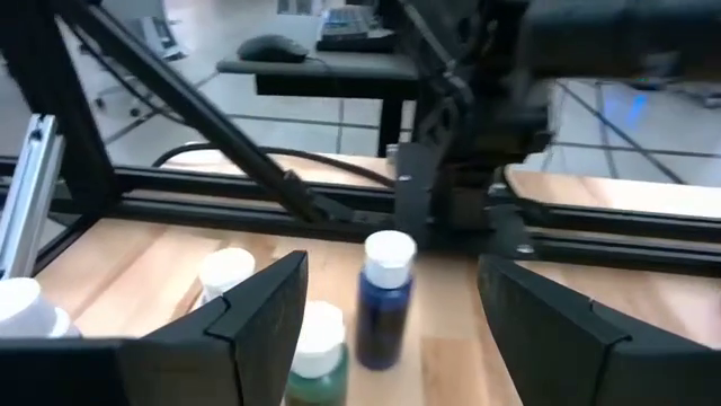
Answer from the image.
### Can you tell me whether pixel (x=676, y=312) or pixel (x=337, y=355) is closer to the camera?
pixel (x=337, y=355)

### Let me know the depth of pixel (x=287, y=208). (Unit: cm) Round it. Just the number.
34

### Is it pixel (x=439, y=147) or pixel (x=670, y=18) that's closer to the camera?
pixel (x=670, y=18)

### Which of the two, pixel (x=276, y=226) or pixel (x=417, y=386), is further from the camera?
pixel (x=276, y=226)

